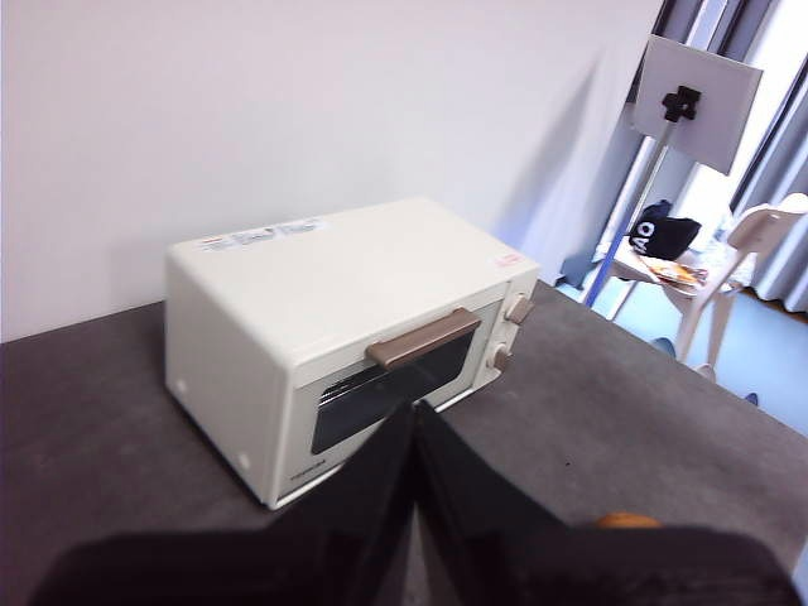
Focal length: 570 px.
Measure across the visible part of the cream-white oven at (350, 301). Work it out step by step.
Real size ≈ 39.1 cm
Opposite edges: (181, 403), (475, 227)
Size in pixels = √((475 - 181)² + (403 - 227)²) = 343 px
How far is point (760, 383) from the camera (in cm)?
243.8
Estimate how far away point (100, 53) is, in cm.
58.4
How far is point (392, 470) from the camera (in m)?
0.095
